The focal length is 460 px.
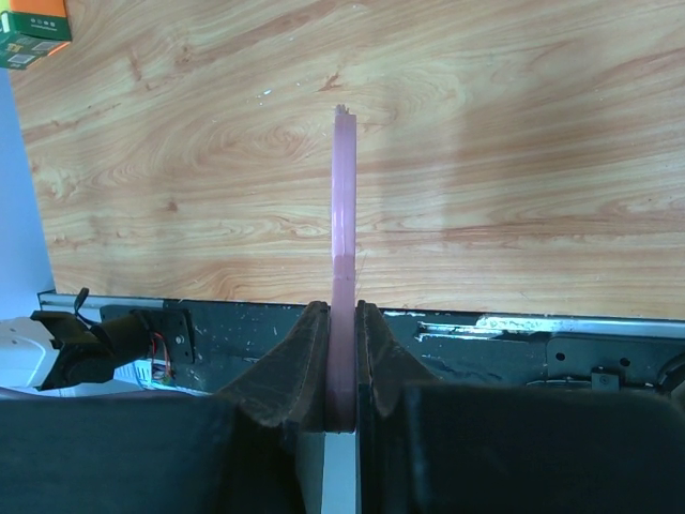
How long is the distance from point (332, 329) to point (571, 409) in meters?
0.089

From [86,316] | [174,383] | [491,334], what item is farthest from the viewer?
[86,316]

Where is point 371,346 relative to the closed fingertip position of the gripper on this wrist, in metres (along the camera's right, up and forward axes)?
(0.013, -0.002, -0.049)

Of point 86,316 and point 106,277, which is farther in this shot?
point 86,316

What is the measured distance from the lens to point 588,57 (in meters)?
0.294

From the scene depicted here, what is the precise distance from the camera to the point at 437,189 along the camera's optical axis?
0.367m

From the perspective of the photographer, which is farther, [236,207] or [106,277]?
[106,277]

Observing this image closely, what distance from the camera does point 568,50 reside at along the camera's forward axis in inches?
11.78

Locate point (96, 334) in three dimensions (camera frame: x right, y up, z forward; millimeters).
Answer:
(-297, -94, 551)

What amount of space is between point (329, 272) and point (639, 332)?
0.836 feet

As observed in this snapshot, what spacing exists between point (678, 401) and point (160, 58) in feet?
1.813

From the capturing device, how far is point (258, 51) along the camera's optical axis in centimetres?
43.7

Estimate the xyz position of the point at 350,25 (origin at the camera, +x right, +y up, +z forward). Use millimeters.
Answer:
(7, 193, 380)

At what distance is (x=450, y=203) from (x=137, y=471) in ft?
1.156

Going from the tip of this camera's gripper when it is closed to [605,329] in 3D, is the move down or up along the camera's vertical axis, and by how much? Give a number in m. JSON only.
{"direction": "down", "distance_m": 0.033}

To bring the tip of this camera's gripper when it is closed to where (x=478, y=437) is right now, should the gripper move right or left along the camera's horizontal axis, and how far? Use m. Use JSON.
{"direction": "right", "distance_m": 0.016}

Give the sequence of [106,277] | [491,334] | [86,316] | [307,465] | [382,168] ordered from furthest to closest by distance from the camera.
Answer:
[86,316]
[106,277]
[382,168]
[491,334]
[307,465]

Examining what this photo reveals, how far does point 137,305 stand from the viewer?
63.5cm

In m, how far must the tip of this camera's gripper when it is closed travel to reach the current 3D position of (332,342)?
0.035

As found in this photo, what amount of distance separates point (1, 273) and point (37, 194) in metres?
0.143

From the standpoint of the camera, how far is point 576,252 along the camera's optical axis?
0.321 metres

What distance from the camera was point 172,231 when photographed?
56.1cm

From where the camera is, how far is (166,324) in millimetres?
595

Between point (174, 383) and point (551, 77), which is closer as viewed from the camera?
point (551, 77)

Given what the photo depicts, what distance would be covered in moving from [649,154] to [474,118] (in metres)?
0.116

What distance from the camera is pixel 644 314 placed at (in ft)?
1.001

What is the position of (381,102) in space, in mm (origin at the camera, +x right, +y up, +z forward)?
(32, 128, 378)
